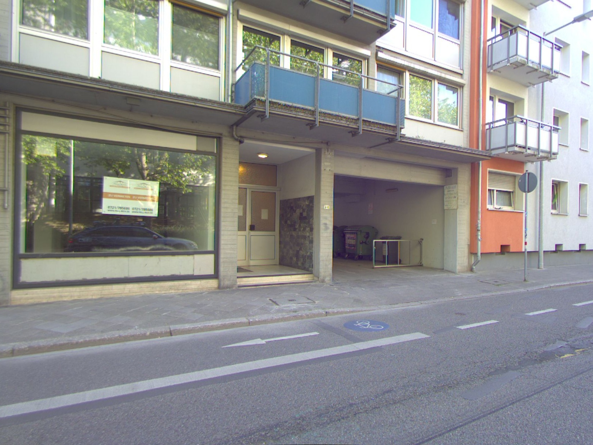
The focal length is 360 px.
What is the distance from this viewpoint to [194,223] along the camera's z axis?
9938mm

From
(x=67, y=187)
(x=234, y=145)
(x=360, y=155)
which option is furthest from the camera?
(x=67, y=187)

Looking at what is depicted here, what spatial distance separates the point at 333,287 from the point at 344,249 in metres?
7.48

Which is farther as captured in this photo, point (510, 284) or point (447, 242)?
point (447, 242)

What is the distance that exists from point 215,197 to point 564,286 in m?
9.52

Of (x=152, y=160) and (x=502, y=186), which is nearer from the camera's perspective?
(x=152, y=160)

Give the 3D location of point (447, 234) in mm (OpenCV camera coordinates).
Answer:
(5116, 384, 12052)

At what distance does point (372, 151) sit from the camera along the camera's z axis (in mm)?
10141

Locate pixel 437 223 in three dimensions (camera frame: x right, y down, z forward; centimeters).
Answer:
(502, 3, 1270)

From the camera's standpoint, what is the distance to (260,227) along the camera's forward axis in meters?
11.4

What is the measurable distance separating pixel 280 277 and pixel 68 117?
17.9ft

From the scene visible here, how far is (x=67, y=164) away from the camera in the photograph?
13.4 m

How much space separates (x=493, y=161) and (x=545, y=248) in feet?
15.9

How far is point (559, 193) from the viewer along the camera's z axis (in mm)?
14713

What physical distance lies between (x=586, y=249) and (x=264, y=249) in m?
14.7

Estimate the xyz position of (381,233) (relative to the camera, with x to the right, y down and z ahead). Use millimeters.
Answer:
(3621, 433, 15313)

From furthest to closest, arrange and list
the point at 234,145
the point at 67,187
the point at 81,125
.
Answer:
1. the point at 67,187
2. the point at 234,145
3. the point at 81,125

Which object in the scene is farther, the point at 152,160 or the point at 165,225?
the point at 165,225

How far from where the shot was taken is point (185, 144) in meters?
8.01

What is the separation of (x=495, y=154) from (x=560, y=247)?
19.1ft

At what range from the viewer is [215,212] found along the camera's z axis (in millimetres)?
8264

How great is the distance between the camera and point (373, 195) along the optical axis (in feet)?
52.2

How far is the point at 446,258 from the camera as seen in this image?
12.1 metres
